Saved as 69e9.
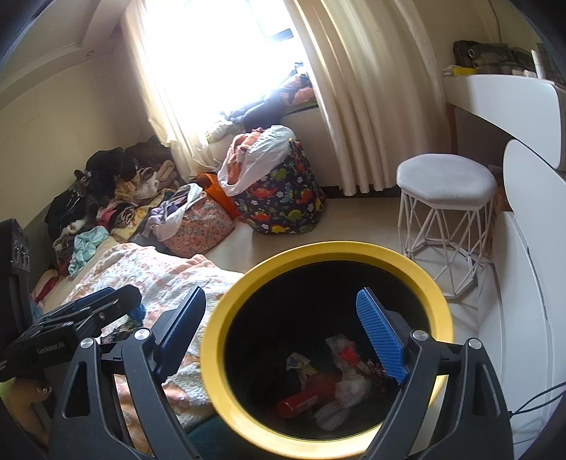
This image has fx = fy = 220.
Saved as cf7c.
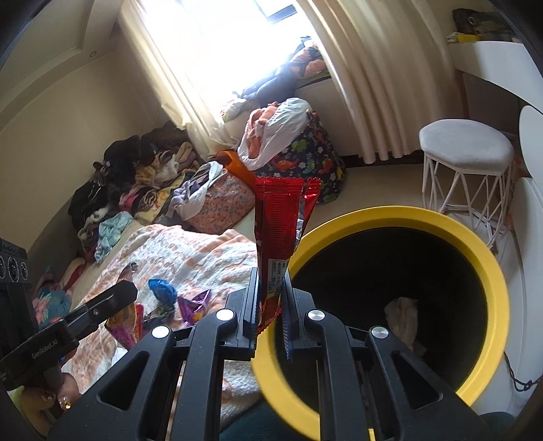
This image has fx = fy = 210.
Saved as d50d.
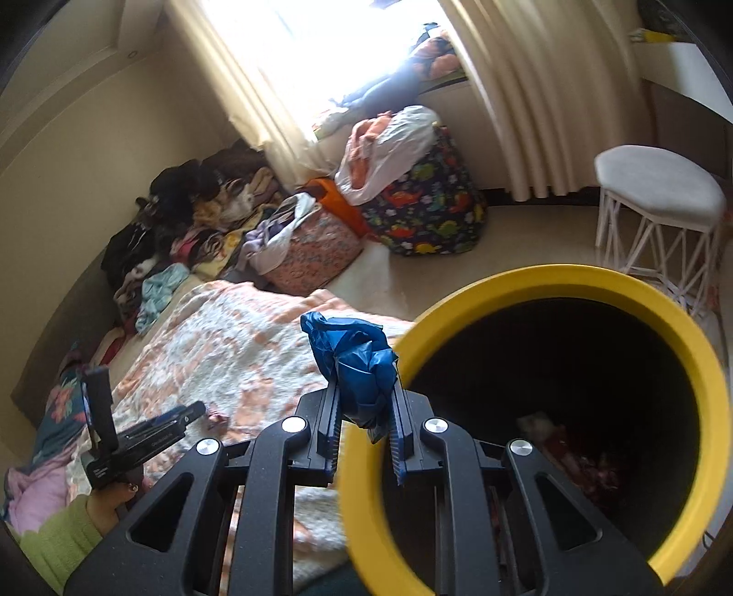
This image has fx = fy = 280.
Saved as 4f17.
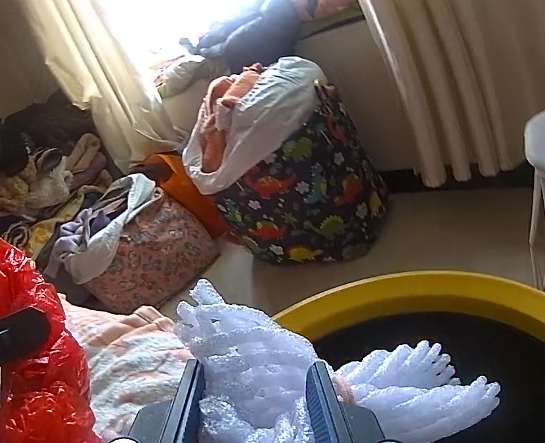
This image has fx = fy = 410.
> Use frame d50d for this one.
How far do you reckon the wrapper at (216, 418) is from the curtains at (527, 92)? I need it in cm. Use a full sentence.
The wrapper at (216, 418) and the curtains at (527, 92) are 119.3 centimeters apart.
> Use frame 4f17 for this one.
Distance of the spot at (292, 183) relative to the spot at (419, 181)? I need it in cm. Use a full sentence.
The vector from the spot at (419, 181) to the spot at (292, 183) has a length of 52.0 centimeters.
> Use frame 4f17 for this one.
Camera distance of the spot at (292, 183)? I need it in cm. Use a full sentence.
The estimated depth of the spot at (292, 183) from the camera is 110.1 centimeters.
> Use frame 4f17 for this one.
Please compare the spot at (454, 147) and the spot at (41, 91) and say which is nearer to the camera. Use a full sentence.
Measured from the camera, the closer of the spot at (454, 147) and the spot at (41, 91) is the spot at (454, 147).
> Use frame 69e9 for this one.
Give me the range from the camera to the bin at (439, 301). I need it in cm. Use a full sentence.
The estimated depth of the bin at (439, 301) from the camera is 17.4 centimeters.
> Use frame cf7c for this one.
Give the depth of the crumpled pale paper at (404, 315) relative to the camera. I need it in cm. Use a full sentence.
Seen from the camera, the crumpled pale paper at (404, 315) lies at a depth of 25.2 centimeters.
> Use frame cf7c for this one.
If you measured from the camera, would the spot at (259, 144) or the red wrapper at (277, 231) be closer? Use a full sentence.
For the spot at (259, 144) versus the red wrapper at (277, 231), closer to the camera is the red wrapper at (277, 231).
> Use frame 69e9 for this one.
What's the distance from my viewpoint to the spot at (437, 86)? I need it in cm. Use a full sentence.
The distance between the camera and the spot at (437, 86) comes out to 64.4 centimeters.
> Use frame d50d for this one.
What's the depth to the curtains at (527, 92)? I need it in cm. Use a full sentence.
The curtains at (527, 92) have a depth from the camera of 63.6 centimeters.
